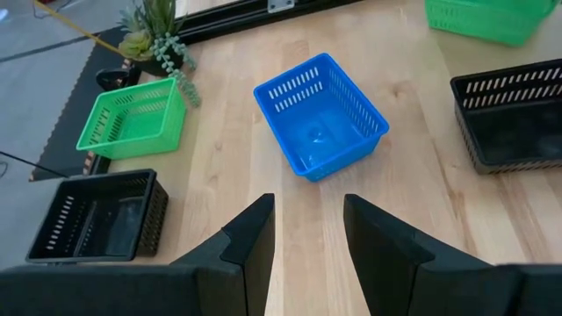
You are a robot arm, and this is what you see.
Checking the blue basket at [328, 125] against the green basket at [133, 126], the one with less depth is the blue basket.
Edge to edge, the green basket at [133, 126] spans 6.1 in.
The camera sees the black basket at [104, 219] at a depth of 16.1 in.
